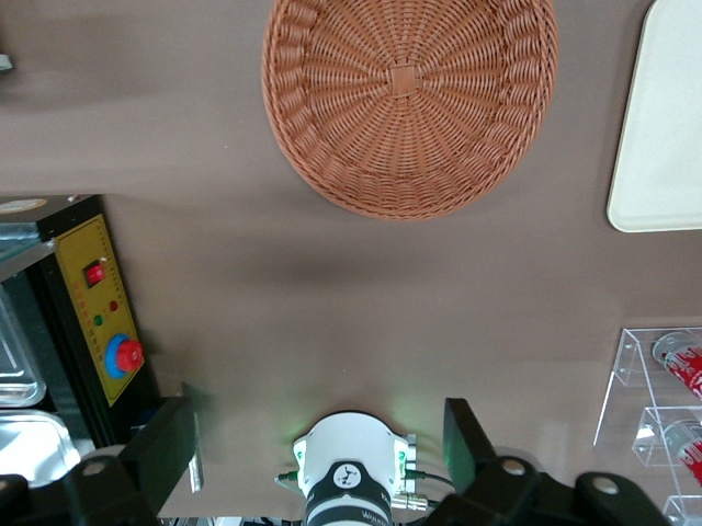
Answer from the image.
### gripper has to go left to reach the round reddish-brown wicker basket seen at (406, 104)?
no

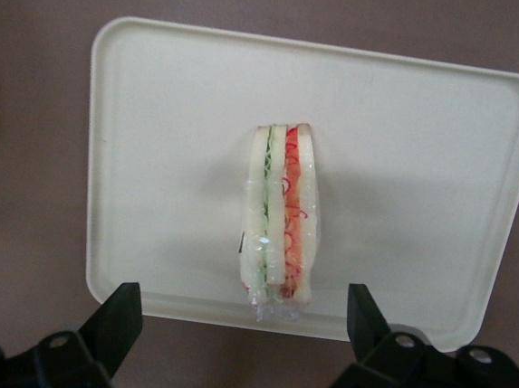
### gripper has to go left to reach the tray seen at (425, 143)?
no

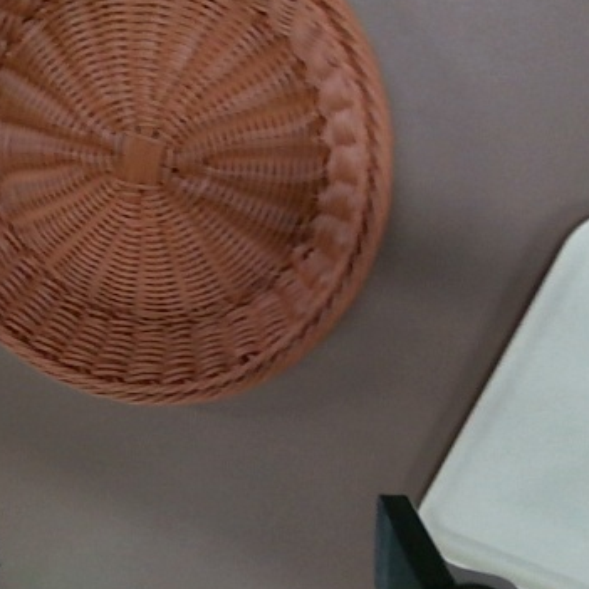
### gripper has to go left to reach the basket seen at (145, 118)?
yes

